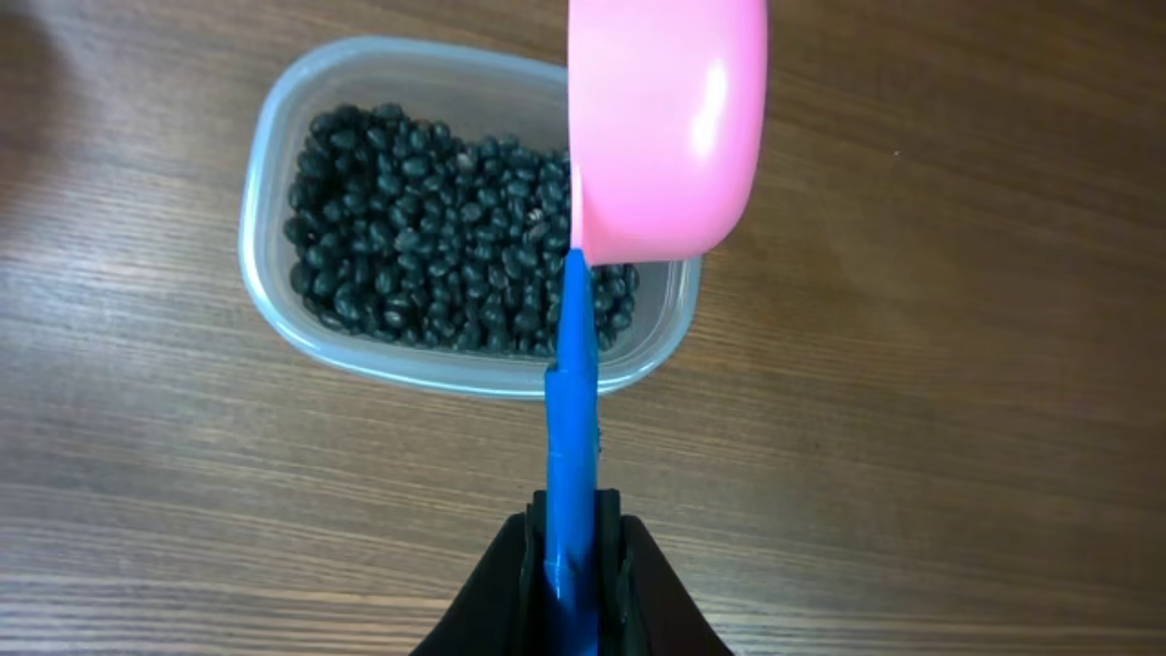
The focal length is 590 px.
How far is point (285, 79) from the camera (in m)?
0.20
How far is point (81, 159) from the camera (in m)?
0.25
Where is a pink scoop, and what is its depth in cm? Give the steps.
Location: (665, 55)
Endpoints: (571, 133), (760, 133)
Span in pixels = 760 - 571 = 189 px
Physical span ~ 3.6 cm
Depth = focal length * physical span / span in pixels = 590 * 3.6 / 189 = 11.2 cm
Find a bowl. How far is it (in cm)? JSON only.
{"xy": [496, 93], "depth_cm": 22.3}
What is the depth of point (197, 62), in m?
0.26
